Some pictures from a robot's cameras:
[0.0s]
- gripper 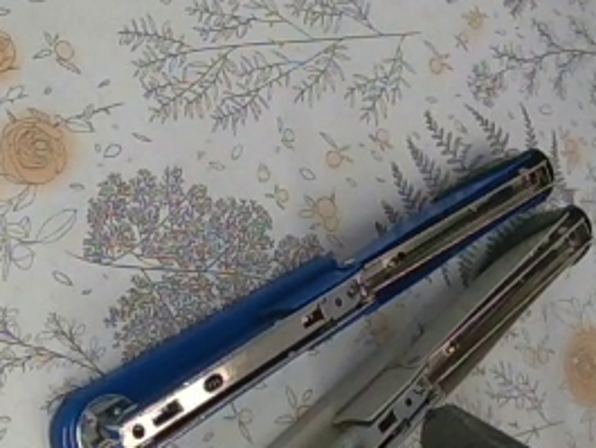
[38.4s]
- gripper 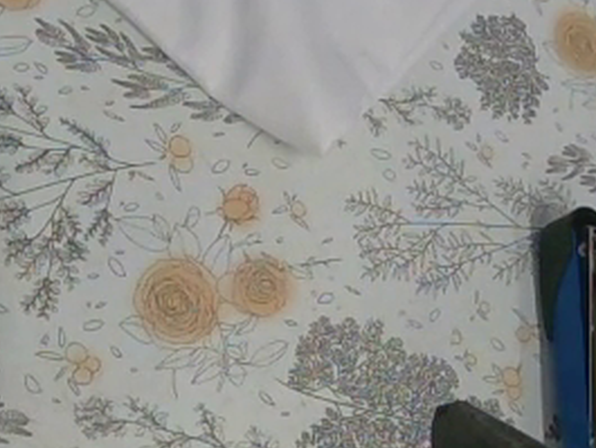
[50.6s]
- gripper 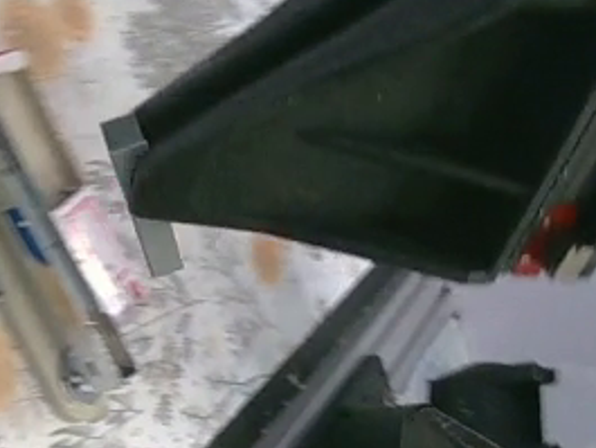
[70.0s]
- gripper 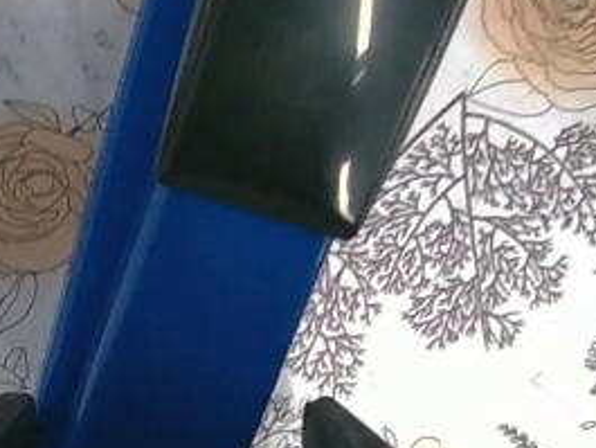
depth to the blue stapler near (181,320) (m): 0.108
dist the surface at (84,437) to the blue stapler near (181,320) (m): 0.021
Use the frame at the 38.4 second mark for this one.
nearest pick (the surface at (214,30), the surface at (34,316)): surface at (34,316)
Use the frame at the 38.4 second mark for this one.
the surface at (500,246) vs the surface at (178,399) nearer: surface at (178,399)
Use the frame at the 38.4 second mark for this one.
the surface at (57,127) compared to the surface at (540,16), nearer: surface at (57,127)
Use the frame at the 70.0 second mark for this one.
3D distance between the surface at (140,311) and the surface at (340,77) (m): 0.037
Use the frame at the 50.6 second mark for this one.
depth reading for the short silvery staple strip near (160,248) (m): 0.183
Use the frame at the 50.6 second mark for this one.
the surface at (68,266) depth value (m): 0.369
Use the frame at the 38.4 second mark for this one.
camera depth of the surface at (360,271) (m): 0.429
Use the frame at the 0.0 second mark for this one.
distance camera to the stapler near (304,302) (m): 0.365
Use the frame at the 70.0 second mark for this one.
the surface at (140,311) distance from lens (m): 0.107
